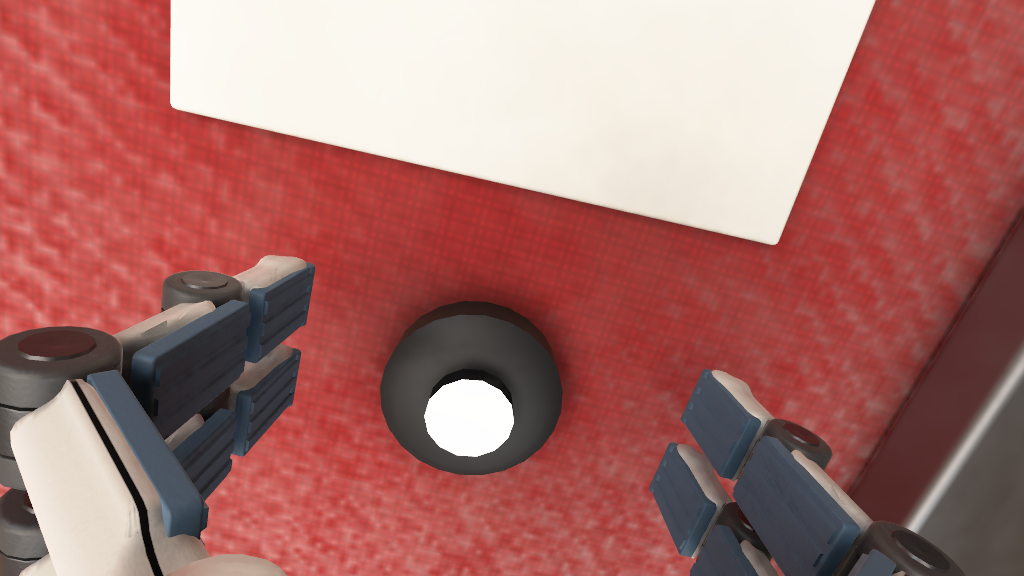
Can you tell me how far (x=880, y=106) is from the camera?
0.162 m

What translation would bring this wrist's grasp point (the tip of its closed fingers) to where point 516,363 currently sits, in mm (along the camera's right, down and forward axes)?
(6, -3, 22)

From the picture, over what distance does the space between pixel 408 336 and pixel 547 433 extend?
0.066 m

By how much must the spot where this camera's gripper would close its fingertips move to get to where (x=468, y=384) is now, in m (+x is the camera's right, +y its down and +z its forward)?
(-0.010, 0.003, 0.015)

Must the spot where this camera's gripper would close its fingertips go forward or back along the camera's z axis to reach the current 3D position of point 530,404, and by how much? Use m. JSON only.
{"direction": "forward", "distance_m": 0.027}

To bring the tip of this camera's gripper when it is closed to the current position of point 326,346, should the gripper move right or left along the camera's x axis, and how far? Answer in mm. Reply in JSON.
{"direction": "left", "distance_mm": 70}

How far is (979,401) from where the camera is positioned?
6.67 inches

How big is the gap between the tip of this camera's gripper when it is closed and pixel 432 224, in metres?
0.065

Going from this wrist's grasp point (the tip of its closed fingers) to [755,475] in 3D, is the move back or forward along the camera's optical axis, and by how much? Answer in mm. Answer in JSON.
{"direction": "back", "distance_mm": 36}

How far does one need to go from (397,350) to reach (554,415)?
0.064 m

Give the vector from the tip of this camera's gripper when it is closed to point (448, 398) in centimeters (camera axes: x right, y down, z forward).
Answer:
(-1.7, 0.8, 1.7)

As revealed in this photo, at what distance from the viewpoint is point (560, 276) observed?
17.9cm

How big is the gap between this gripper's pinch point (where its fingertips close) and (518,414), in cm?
3.4

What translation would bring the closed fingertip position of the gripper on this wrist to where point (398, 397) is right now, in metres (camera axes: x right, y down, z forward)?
(-0.037, 0.010, 0.025)

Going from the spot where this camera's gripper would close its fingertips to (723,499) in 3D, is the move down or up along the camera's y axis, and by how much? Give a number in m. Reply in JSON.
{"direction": "down", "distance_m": 0.029}

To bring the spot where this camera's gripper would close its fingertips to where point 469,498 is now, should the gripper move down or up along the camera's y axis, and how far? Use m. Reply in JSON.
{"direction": "down", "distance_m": 0.065}

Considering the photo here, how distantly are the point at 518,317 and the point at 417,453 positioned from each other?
0.066 m

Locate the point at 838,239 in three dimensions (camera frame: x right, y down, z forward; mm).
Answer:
(124, -18, 176)

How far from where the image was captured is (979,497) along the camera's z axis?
17.7 centimetres

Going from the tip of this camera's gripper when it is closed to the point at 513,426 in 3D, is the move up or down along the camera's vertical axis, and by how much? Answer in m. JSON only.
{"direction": "down", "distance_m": 0.022}
